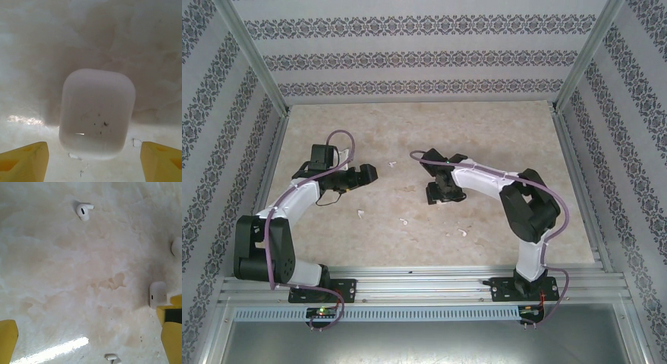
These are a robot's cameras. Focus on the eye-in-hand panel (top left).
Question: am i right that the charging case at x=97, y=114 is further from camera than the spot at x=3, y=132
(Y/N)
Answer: N.

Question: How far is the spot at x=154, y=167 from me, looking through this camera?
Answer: 7.3 cm.

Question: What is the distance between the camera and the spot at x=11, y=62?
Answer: 10.0 cm.

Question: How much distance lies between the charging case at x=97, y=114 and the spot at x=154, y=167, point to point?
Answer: 4.0 cm.

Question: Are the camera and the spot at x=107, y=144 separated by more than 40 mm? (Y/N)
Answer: Y.

